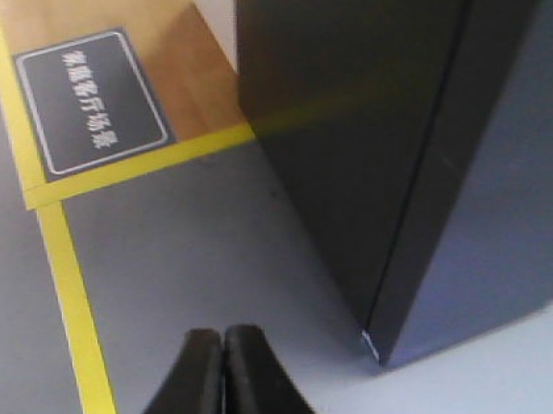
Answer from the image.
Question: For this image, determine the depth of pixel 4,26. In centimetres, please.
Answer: 163.4cm

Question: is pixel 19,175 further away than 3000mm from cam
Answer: no

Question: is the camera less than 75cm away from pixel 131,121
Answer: no

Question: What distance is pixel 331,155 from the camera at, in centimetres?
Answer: 102.4cm

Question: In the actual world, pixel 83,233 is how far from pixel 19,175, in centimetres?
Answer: 22.3cm

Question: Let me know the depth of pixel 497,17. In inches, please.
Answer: 22.7in

